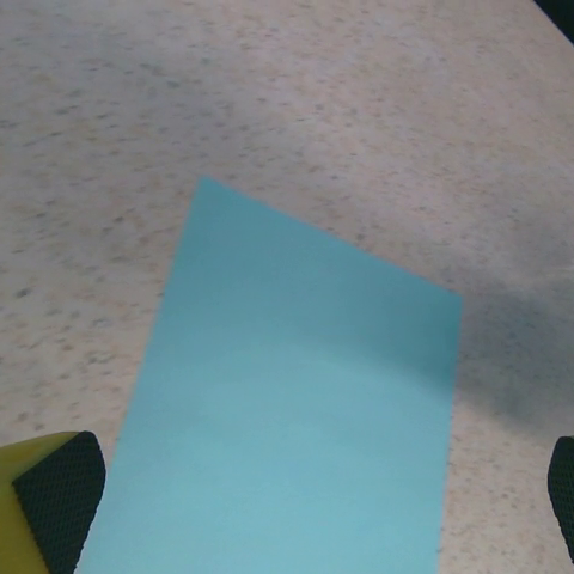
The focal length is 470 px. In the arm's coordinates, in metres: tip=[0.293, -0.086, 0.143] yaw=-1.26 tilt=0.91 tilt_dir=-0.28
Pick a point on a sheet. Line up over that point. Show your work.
Sheet: pixel (294, 395)
Where the gripper would land: (146, 427)
Gap right in the picture: about 0.074 m
Gap up in the picture: about 0.014 m
Picture right, in the arm's axes = (cos(yaw), sin(yaw)) = (cos(-1.26), sin(-1.26)) = (0.306, -0.952)
Picture up, in the arm's axes = (-sin(yaw), cos(yaw)) = (0.952, 0.306)
Move = gap right * picture right + gap up * picture up = 0.074 * (0.306, -0.952) + 0.014 * (0.952, 0.306) = (0.036, -0.066) m
Target = tip + move = (0.293, -0.086) + (0.036, -0.066) = (0.329, -0.152) m
Distance to move = sqrt(0.036^2 + (-0.066)^2) = 0.075 m
Lined up before moving (within 0.02 m)? 0.075 >= 0.02, so no
